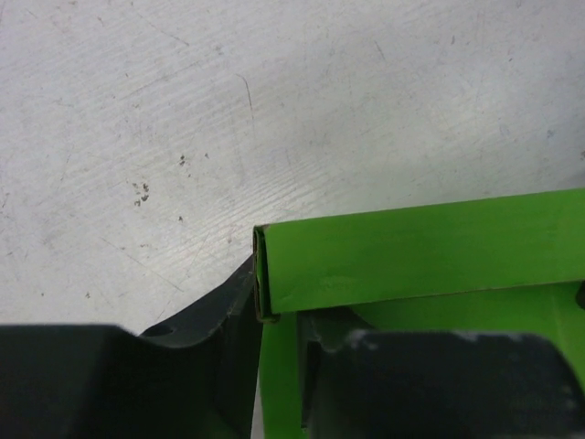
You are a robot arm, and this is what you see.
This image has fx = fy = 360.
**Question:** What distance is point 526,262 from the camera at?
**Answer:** Approx. 8.8 centimetres.

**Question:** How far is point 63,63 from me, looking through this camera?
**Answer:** Approx. 18.1 centimetres.

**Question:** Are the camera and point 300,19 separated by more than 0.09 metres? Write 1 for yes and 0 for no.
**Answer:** 1

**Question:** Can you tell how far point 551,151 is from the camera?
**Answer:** Approx. 16.8 centimetres.

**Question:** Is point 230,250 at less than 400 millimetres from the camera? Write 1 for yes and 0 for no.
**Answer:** 1

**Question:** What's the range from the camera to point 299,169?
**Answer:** Approx. 17.3 centimetres.

